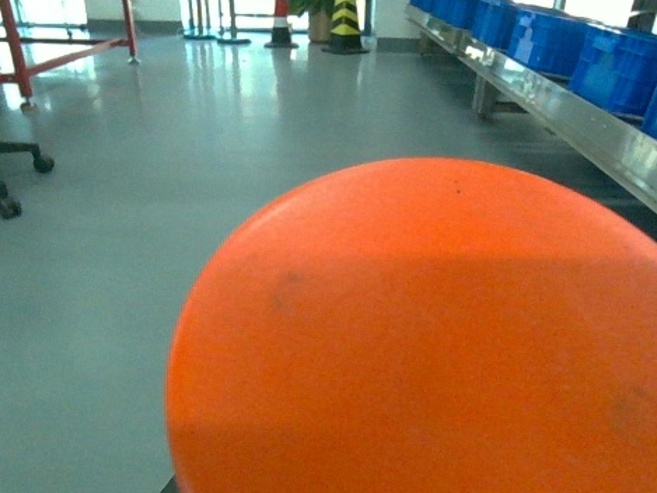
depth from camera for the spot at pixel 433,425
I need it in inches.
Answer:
Around 2.6 in.
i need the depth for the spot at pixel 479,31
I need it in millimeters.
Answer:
Looks like 2224 mm.
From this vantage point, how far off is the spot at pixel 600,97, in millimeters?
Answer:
Looks like 1327 mm.
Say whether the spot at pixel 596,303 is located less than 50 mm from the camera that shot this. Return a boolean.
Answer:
false
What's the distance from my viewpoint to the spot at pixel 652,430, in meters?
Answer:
It's 0.065 m away.
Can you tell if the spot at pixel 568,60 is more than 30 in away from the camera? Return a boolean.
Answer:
true
